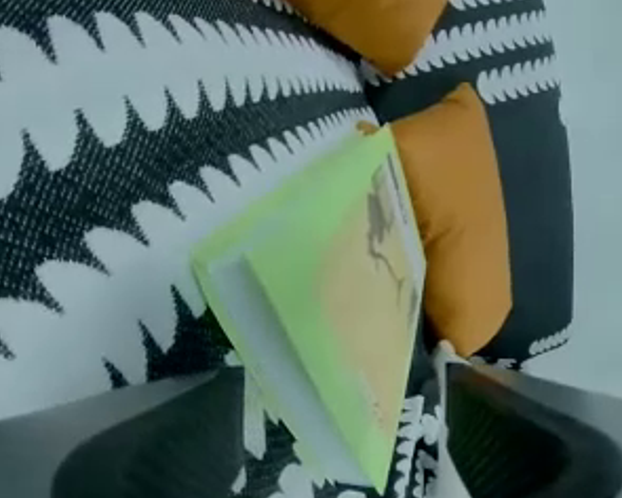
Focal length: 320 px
Operator: Is the separation between the book at 323,300 and the camera under 0.07 metres?
Robot: no
